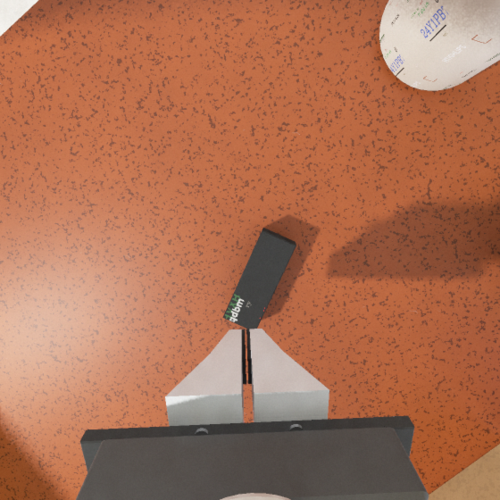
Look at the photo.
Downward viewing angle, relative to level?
80°
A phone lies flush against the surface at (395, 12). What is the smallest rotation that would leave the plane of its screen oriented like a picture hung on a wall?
0°
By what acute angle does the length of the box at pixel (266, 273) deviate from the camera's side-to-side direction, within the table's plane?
66°
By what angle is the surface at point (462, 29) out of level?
90°
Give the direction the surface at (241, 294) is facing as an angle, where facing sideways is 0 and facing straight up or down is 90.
90°
